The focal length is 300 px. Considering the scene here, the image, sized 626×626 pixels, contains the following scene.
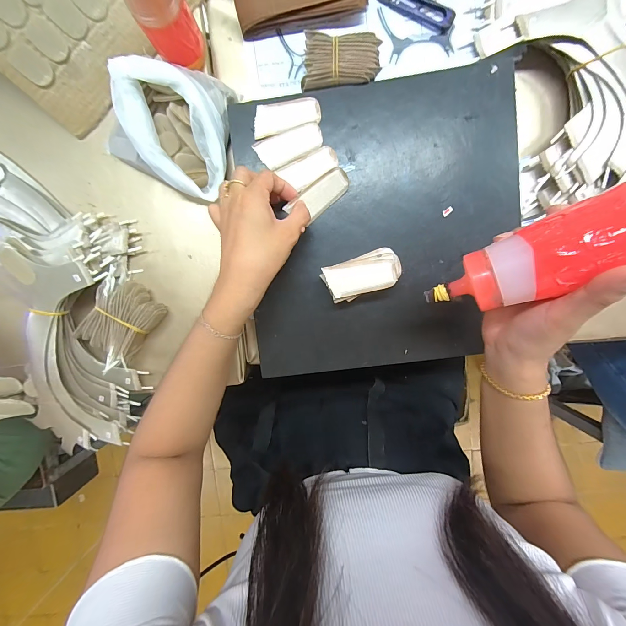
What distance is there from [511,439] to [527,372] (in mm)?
89

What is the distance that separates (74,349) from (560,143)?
576 millimetres

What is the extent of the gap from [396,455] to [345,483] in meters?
0.129

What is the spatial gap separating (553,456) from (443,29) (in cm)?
45.5

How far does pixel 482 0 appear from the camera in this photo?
31.2 centimetres

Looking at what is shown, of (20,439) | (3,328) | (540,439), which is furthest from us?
(20,439)

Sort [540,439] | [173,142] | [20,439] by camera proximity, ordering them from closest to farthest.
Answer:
[540,439]
[173,142]
[20,439]

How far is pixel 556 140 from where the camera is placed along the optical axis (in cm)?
29.6

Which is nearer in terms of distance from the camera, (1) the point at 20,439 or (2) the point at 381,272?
(2) the point at 381,272

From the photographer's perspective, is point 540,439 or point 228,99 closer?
point 540,439

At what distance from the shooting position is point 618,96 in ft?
0.924

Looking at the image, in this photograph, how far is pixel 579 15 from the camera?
283 millimetres

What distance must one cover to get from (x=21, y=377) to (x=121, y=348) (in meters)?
0.154

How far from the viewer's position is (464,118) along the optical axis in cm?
30.9

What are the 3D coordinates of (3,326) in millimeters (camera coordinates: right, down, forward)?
(-392, 17, 375)

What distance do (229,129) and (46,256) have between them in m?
0.241

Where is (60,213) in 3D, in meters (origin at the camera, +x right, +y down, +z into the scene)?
(-0.292, -0.114, 0.341)

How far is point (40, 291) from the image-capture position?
1.040 ft

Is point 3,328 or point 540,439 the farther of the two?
point 3,328

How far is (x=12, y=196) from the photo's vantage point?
346 millimetres

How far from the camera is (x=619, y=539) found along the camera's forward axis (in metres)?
1.082

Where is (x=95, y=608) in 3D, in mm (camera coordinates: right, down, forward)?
(-131, 178, 178)

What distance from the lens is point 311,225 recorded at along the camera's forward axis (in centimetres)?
32.8
